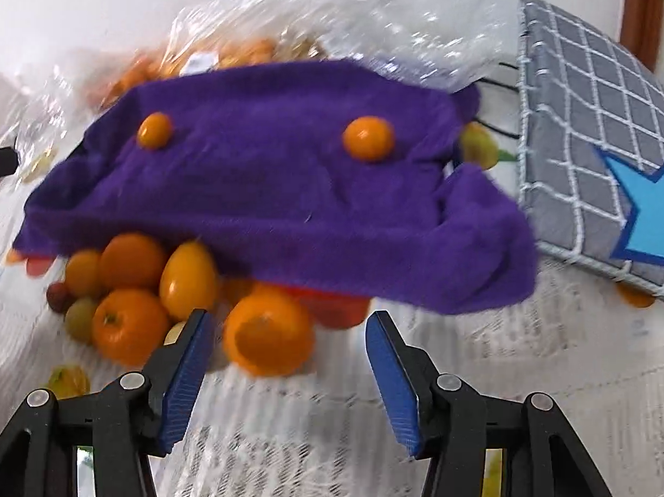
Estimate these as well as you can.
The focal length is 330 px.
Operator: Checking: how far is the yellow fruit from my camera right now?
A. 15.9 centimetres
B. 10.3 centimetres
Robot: A
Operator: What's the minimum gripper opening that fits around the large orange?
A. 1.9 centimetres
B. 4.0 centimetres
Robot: B
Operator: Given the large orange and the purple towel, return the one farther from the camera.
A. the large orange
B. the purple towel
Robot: B
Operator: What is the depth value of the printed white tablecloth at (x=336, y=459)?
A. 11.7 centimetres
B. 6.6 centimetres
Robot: A
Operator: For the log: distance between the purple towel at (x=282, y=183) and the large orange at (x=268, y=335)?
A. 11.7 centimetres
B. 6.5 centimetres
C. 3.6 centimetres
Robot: A
